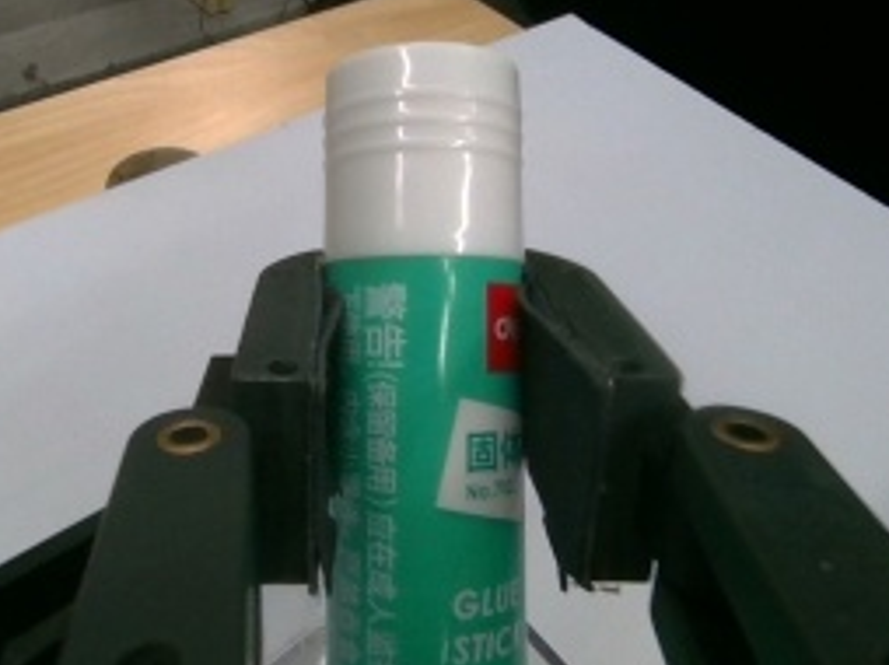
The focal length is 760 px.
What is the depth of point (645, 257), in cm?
30.5
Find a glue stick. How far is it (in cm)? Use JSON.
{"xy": [425, 246], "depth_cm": 7.8}
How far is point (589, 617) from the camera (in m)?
0.206
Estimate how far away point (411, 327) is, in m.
0.077
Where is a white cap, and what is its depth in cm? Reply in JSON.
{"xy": [425, 96], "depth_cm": 8.0}
